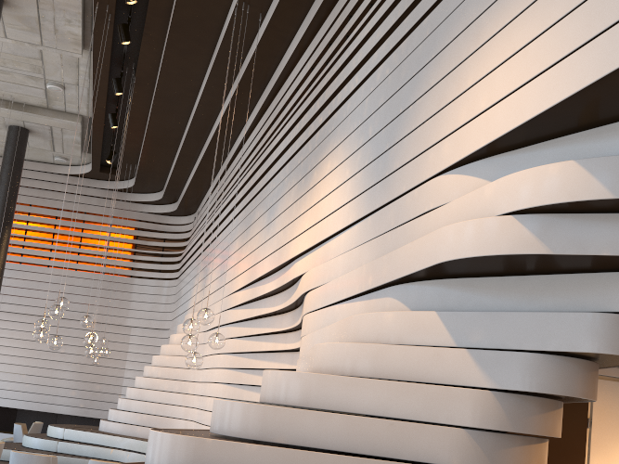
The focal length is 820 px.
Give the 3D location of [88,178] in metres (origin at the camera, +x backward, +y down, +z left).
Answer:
(-17.81, -1.15, 4.80)

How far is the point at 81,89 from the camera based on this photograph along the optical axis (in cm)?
1305

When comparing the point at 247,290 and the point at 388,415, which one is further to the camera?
the point at 247,290

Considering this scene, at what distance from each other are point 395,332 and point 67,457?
28.8 feet

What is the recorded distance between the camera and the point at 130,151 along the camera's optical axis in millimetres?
15426

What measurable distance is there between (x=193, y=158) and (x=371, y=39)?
28.2ft

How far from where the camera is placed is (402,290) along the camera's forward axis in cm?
436

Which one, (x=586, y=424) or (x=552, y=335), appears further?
(x=586, y=424)

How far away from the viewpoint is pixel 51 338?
29.5 ft

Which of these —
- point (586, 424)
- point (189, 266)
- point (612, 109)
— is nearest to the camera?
point (612, 109)

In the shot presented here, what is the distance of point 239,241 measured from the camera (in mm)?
9947

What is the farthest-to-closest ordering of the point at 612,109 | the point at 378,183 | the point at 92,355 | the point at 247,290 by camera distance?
1. the point at 92,355
2. the point at 247,290
3. the point at 378,183
4. the point at 612,109

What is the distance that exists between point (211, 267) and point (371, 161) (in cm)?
708

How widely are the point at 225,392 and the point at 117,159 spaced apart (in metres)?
8.08

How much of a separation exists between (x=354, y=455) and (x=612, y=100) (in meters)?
1.95

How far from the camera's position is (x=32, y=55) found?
11.9 metres

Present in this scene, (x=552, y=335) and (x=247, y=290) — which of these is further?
(x=247, y=290)

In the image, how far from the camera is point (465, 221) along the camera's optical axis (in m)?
3.62

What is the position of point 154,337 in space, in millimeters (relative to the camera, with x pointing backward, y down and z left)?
(-17129, 2222, 3266)

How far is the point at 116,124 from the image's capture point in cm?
1339

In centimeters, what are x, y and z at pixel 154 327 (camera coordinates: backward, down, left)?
(-1703, 199, 325)

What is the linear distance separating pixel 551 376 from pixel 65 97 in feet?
37.9

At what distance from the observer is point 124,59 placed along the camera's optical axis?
11.4 metres
